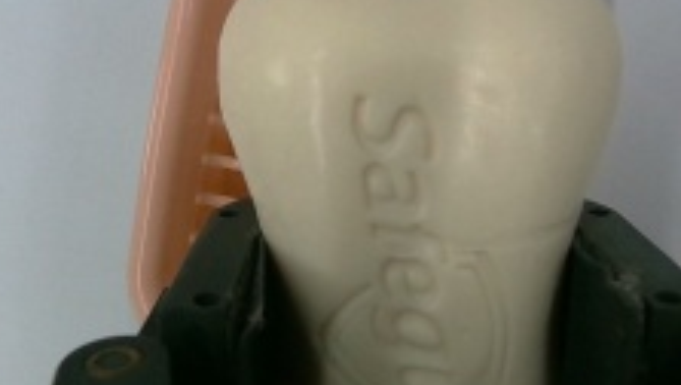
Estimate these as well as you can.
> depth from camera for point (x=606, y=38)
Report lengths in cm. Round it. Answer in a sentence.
In camera coordinates, point (x=606, y=38) has a depth of 8 cm.
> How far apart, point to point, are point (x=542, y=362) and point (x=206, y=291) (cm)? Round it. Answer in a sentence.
Measured in 3D, the distance from point (x=542, y=362) to point (x=206, y=291) is 4 cm.
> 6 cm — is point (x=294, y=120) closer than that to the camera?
No.
